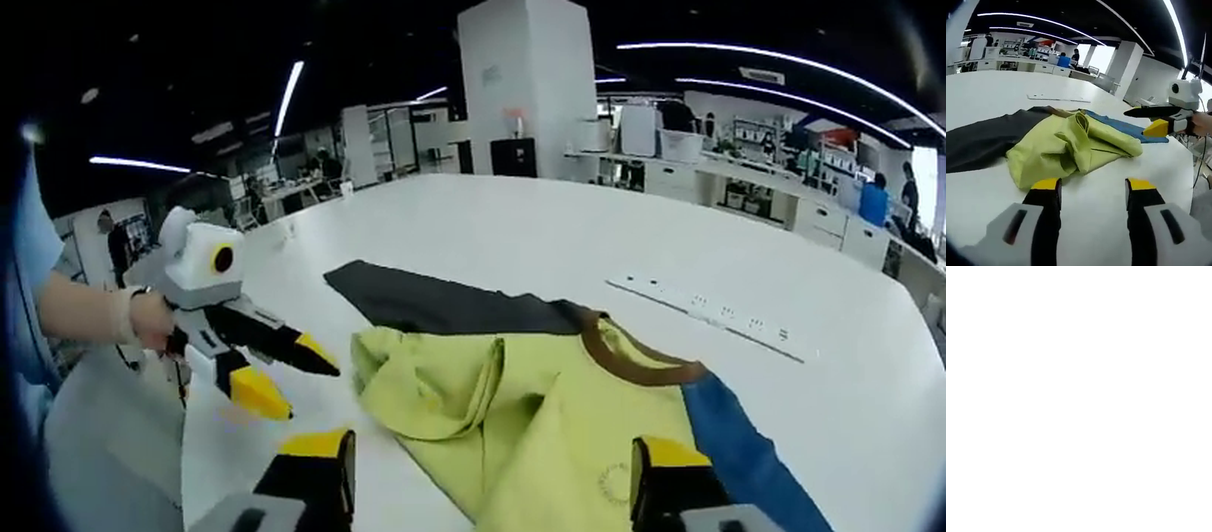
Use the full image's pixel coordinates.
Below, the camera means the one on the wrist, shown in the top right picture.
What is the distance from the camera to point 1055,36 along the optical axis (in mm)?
4915

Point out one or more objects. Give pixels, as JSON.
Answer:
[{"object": "dark grey flat sheet", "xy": [962, 144]}, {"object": "white round table", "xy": [976, 91]}]

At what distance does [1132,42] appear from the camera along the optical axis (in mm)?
3023

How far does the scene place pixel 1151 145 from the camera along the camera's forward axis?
14.36 inches

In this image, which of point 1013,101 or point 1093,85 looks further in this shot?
point 1093,85

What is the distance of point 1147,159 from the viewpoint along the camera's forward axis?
278 millimetres

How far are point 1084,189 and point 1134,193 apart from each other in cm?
9.9

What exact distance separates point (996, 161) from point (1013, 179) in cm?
4.5

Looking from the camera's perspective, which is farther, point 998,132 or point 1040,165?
point 998,132

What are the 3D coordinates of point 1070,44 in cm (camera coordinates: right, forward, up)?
(-70.6, 573.5, 545.2)

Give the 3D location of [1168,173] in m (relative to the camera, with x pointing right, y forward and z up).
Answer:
(0.250, 0.245, -0.120)

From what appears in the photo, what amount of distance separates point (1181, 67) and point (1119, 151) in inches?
206.41

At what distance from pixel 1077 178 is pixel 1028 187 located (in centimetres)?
7.7

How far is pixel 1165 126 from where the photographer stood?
0.146 metres

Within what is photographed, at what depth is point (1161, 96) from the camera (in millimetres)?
3618

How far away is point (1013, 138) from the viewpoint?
0.199 m

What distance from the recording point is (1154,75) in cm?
366.9

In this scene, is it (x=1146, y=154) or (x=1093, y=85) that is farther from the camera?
(x=1093, y=85)
